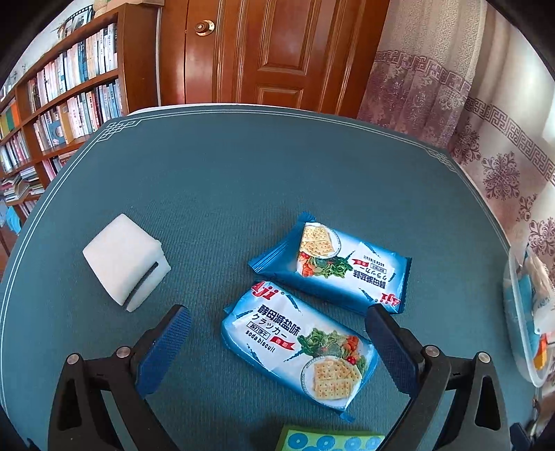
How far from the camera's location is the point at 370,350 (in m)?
0.099

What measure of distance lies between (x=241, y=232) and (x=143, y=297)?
8.7cm

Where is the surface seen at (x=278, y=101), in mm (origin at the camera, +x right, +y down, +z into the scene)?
(-3, -570, 721)

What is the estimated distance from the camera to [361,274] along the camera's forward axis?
0.128 m

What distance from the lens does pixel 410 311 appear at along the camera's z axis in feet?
0.457

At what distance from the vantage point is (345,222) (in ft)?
0.600

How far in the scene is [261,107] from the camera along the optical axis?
31.8 cm

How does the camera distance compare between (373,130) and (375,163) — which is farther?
(373,130)

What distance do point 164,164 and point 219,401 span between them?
228 millimetres

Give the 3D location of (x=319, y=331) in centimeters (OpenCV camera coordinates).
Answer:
(2.1, 4.5, 10.3)

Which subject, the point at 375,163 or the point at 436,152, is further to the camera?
the point at 436,152

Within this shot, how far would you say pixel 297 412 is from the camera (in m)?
0.094

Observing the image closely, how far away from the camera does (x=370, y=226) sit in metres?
0.185

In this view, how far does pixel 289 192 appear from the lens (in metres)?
0.195

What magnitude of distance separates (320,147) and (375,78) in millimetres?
586

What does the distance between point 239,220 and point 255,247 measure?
0.093ft

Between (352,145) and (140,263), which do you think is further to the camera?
(352,145)

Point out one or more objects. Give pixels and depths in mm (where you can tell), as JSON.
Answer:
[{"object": "toy brick", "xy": [329, 441]}, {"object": "tabletop", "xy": [242, 180], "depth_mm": 197}, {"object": "sponge", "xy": [126, 261], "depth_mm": 104}]
